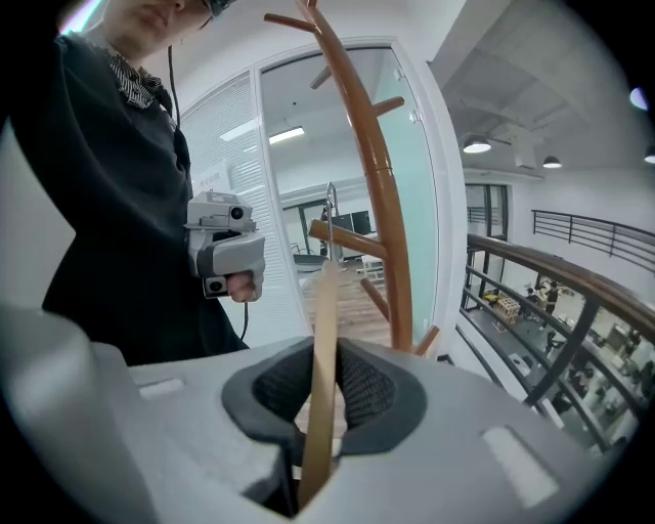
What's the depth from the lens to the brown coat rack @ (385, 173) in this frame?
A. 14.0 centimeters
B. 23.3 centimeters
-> A.
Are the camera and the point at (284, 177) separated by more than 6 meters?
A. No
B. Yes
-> A.
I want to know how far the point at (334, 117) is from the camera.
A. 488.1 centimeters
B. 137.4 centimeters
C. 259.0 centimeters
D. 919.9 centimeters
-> C.
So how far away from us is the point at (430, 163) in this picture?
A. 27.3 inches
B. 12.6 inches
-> A.
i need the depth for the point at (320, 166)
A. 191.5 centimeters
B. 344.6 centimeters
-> B.
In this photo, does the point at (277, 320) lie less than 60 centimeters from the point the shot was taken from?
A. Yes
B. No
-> B.
